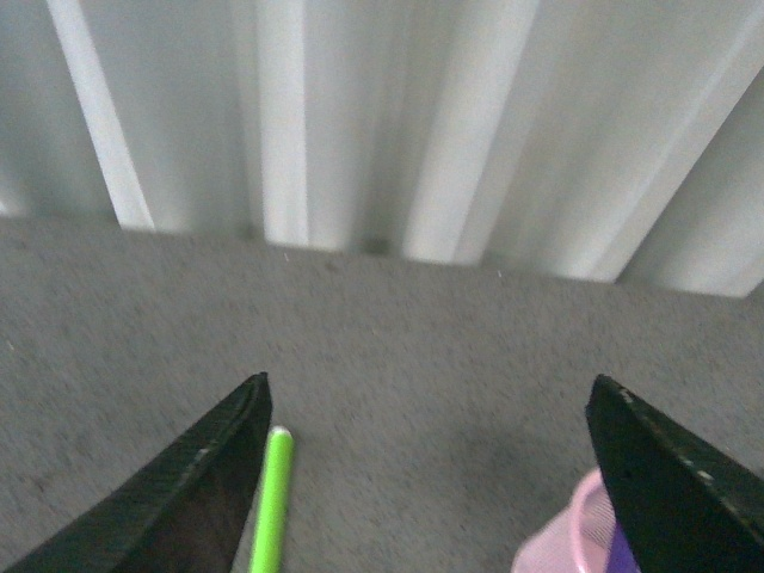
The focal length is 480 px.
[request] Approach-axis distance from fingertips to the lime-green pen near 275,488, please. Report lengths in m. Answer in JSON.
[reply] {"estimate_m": 0.12}
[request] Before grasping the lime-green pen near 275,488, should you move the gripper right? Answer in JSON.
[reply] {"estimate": false}
